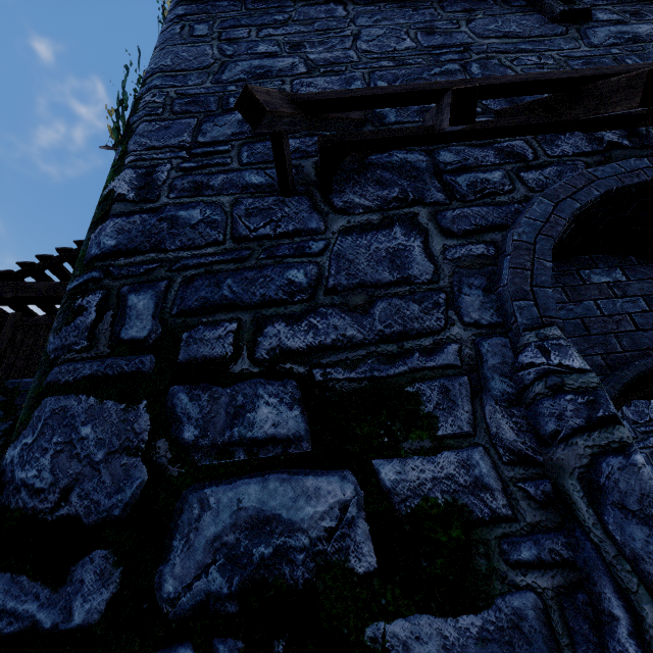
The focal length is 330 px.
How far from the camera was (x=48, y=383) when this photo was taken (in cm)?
211

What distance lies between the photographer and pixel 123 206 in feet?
9.46

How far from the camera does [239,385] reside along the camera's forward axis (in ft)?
6.60

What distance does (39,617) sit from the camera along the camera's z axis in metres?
1.49

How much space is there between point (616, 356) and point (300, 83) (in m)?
4.38

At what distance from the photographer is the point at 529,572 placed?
150cm

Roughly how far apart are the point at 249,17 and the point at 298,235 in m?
4.65

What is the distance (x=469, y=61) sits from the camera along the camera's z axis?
3984 millimetres

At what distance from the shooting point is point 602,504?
1457 millimetres

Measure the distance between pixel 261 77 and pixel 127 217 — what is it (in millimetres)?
2587

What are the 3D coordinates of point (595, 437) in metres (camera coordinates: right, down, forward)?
(1.31, 0.54, 1.59)

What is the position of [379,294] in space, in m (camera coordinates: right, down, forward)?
(0.37, -0.23, 2.31)

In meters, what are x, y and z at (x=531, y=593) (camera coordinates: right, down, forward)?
(0.92, 1.20, 1.47)

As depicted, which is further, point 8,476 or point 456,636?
point 8,476

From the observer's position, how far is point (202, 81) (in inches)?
157

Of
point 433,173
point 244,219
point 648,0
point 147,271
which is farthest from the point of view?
point 648,0

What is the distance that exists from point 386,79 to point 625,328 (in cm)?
368

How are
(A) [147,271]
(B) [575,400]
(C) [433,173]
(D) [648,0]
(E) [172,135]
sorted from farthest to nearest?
(D) [648,0] → (E) [172,135] → (C) [433,173] → (A) [147,271] → (B) [575,400]

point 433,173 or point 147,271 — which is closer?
point 147,271

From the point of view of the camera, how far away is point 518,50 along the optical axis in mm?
4082

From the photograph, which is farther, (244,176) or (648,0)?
(648,0)

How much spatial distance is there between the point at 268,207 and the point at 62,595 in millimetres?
2717

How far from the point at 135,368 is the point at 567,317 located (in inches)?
144
